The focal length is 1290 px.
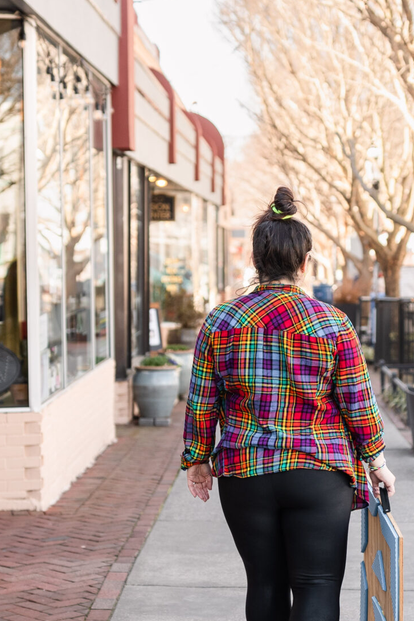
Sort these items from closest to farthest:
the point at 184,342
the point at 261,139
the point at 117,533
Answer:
the point at 117,533 → the point at 184,342 → the point at 261,139

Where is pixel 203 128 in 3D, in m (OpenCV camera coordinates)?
(-0.07, -4.00, 28.45)

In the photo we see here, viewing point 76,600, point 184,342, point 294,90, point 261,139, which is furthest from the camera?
point 261,139

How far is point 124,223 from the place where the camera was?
50.4 ft

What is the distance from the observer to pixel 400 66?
14893 millimetres

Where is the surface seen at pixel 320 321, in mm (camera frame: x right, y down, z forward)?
(380, 38, 4308)

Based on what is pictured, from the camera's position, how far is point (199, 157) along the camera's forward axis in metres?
26.0

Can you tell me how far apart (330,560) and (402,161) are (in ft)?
86.5

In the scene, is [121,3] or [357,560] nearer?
[357,560]

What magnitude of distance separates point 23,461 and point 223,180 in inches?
1082

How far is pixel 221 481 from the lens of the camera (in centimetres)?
451

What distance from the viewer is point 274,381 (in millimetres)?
4275

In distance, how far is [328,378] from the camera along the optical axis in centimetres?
431

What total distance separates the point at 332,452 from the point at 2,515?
16.1 ft

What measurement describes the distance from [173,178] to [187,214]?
5.29 m

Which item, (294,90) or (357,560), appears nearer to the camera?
(357,560)

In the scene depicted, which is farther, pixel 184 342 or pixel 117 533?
pixel 184 342

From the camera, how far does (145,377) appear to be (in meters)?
14.5

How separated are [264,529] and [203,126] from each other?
24499 mm

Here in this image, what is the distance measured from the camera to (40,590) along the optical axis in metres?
6.68

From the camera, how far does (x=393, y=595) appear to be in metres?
4.27

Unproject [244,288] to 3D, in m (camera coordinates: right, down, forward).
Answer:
(0.15, -0.08, 5.07)

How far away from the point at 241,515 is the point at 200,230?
80.2ft
